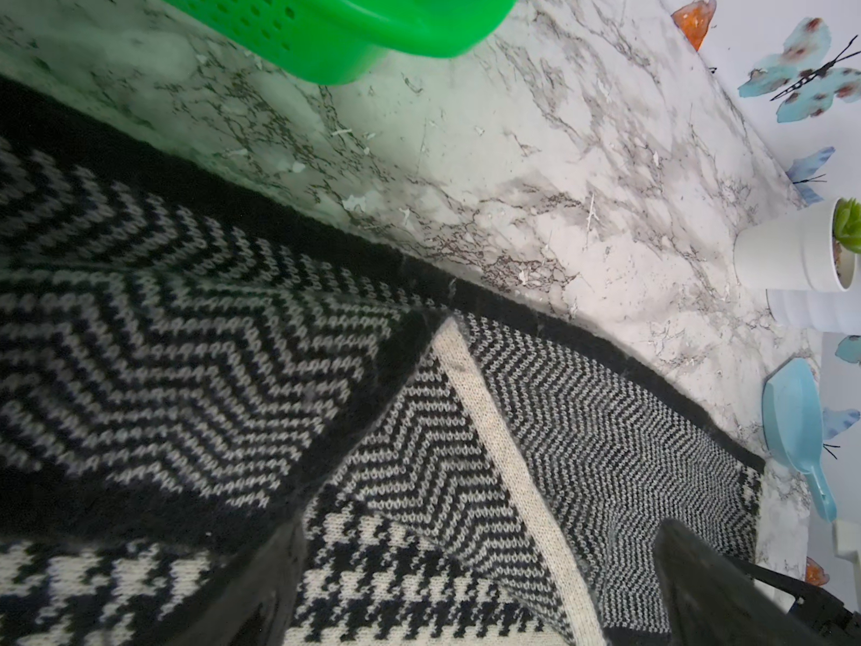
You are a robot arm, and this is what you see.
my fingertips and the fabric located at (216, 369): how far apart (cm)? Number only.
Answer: 11.3
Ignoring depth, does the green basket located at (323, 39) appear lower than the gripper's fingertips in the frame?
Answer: no
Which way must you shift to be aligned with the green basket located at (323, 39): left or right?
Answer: left
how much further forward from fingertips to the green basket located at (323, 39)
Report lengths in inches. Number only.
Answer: 4.3
